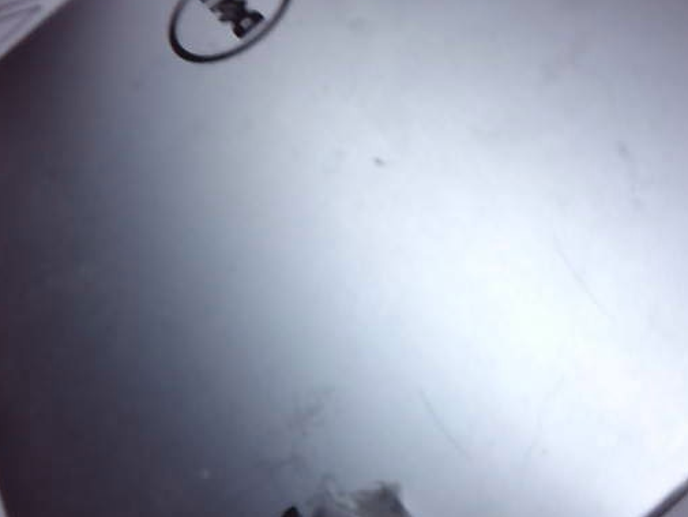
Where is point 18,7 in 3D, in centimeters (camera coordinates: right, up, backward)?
(-11.2, 8.7, -22.0)

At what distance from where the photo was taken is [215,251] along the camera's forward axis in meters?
0.144

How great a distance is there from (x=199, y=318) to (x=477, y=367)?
61mm

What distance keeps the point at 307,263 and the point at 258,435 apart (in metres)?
0.037

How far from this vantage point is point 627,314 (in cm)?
11.8

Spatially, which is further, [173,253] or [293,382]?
[173,253]

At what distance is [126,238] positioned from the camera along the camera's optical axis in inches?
6.09

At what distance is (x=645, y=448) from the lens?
0.358ft

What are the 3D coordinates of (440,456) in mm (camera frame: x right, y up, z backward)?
(18, -36, -112)

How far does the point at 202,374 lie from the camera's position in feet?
0.428

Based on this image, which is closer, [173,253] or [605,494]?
[605,494]

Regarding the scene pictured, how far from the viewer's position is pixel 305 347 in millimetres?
126

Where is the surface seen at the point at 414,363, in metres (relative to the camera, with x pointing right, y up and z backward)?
(0.014, -0.020, -0.118)

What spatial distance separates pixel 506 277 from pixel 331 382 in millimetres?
40

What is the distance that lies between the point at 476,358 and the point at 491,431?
1.4cm

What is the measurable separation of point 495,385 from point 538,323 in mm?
15

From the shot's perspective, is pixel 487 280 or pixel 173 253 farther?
pixel 173 253

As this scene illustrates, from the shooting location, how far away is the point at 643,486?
0.107m

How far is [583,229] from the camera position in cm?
12.7

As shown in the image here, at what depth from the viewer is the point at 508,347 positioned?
115mm

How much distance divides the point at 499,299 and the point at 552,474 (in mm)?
33
